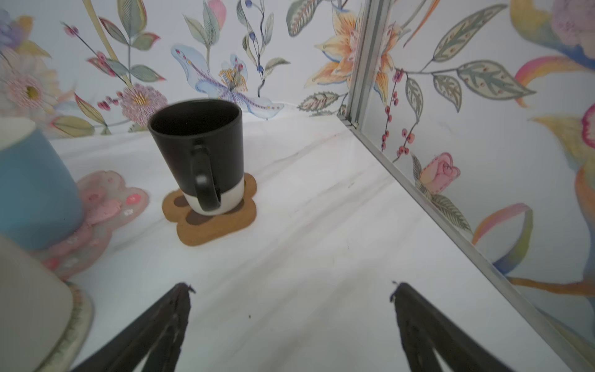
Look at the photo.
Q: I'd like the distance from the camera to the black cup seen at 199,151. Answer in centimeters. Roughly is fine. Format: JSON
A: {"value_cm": 18}
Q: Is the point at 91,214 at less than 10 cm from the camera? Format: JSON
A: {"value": false}
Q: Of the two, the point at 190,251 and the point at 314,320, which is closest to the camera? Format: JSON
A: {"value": "point at 314,320"}
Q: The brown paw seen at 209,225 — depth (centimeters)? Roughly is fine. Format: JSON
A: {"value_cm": 23}
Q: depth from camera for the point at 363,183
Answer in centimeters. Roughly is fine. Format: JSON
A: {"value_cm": 30}
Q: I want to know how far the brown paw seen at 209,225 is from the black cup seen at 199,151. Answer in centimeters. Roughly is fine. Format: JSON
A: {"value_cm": 9}
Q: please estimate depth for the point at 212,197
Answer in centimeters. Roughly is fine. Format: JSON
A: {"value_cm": 17}
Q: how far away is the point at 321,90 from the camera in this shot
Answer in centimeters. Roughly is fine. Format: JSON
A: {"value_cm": 50}
